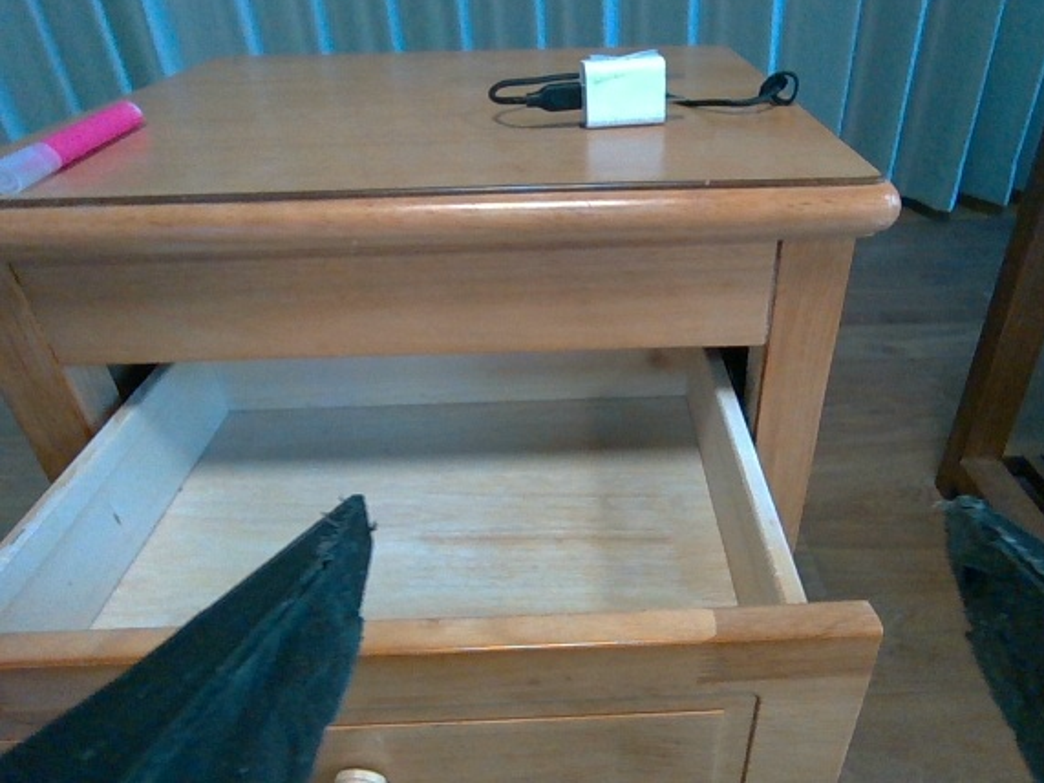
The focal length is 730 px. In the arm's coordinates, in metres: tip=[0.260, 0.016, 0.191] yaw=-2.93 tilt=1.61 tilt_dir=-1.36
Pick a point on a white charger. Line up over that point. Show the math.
White charger: pixel (624, 88)
Spot straight below the gripper: below the image
Gap right in the image ~ 0.012 m
Gap up in the image ~ 0.366 m
Image right, in the arm's axes = (cos(yaw), sin(yaw)) = (cos(-2.93), sin(-2.93)) = (-0.978, -0.210)
Image up, in the arm's axes = (-sin(yaw), cos(yaw)) = (0.210, -0.978)
Move = gap right * image right + gap up * image up = 0.012 * (-0.978, -0.210) + 0.366 * (0.210, -0.978) = (0.065, -0.360) m
Goal = tip + move = (0.260, 0.016) + (0.065, -0.360) = (0.325, -0.344) m
Distance to move = sqrt(0.065**2 + (-0.360)**2) = 0.366 m
Lined up already (within 0.02 m)? 0.366 >= 0.02, so no
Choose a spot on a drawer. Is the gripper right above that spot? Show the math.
Drawer: pixel (655, 580)
Spot straight below the gripper: below the image
Gap right in the image ~ 0.020 m
Gap up in the image ~ 0.207 m
Image right, in the arm's axes = (cos(yaw), sin(yaw)) = (cos(-2.93), sin(-2.93)) = (-0.978, -0.210)
Image up, in the arm's axes = (-sin(yaw), cos(yaw)) = (0.210, -0.978)
Move = gap right * image right + gap up * image up = 0.020 * (-0.978, -0.210) + 0.207 * (0.210, -0.978) = (0.024, -0.207) m
Goal = tip + move = (0.260, 0.016) + (0.024, -0.207) = (0.284, -0.191) m
Distance to move = sqrt(0.024**2 + (-0.207)**2) = 0.208 m
Lined up (within 0.02 m)? 0.208 >= 0.02, so no
